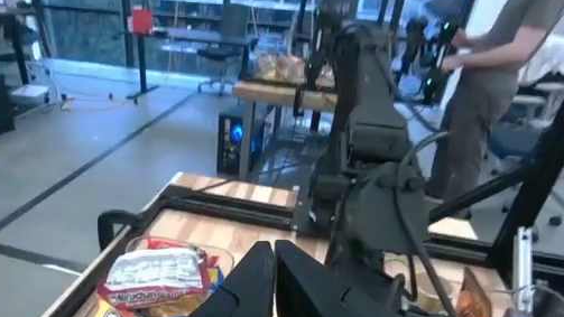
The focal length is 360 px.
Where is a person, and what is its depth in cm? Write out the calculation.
Pixel: (493, 90)
Edge pixels: (442, 65), (512, 100)
Apparent span = √((512 - 442)² + (100 - 65)²) = 78 px
Physical span ≈ 37.2 cm
Depth = focal length · physical span / apparent span = 360 · 37.2 / 78 = 171.7 cm
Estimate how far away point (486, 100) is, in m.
1.74
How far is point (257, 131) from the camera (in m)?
2.69
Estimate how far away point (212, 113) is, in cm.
412.8
